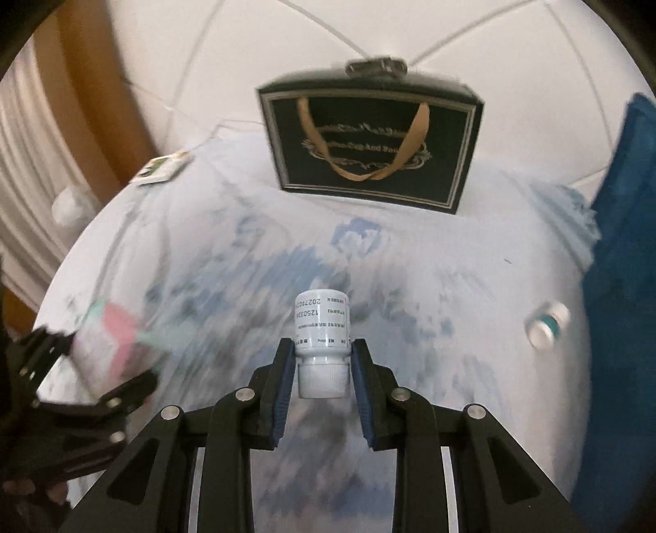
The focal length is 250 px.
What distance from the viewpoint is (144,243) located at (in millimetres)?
365

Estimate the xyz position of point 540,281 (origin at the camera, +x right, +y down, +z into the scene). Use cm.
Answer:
(28.7, 0.4, 24.2)

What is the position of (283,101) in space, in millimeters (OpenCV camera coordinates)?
(-47, -215, 250)

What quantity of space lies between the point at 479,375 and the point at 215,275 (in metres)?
0.323

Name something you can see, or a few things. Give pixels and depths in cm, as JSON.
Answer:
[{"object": "black gift bag", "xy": [369, 144], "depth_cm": 27.3}, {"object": "white bottle", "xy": [322, 332], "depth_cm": 11.3}]

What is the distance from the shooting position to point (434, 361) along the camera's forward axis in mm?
217

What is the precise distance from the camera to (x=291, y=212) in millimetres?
352

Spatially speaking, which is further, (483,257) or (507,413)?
(483,257)

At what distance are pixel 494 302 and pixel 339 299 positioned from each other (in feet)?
0.730

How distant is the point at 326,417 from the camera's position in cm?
20.1

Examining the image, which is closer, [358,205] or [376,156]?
[376,156]

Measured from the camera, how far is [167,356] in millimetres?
246

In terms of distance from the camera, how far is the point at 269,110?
0.873 ft

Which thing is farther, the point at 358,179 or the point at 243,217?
the point at 243,217

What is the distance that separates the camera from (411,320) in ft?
0.798

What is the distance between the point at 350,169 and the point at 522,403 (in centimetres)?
34.8

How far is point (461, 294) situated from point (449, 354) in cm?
7.2

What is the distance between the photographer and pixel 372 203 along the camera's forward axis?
1.136ft
